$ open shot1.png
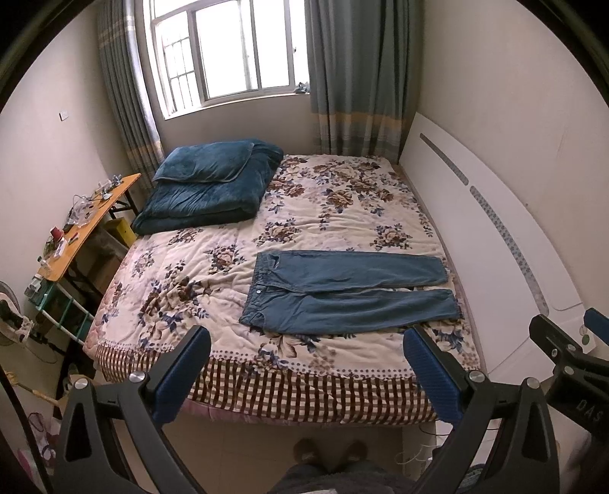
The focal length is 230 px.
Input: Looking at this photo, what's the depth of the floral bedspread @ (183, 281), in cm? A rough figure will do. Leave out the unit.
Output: 96
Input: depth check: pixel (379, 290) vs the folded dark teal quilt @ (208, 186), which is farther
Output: folded dark teal quilt @ (208, 186)
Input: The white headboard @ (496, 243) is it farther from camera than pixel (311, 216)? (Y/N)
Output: N
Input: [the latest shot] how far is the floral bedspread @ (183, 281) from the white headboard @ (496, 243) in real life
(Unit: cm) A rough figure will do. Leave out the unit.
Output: 136
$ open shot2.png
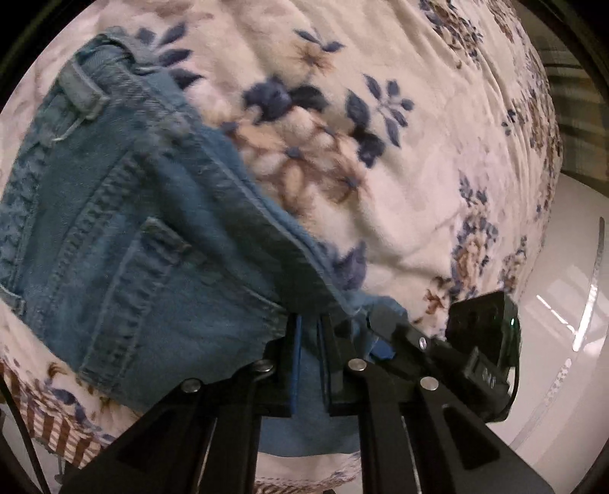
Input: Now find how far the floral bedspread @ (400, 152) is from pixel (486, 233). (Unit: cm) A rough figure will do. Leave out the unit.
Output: 23
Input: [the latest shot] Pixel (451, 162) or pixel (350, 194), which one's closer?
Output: pixel (350, 194)
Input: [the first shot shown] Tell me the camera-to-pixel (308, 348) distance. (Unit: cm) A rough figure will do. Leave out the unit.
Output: 76
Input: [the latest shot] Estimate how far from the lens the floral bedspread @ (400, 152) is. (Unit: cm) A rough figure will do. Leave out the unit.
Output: 17
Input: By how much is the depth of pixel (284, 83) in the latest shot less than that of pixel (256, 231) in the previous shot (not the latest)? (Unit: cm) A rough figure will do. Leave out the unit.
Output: 105
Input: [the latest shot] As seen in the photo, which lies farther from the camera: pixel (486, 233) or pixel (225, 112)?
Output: pixel (486, 233)
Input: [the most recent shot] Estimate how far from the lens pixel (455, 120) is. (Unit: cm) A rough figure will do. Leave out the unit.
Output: 19
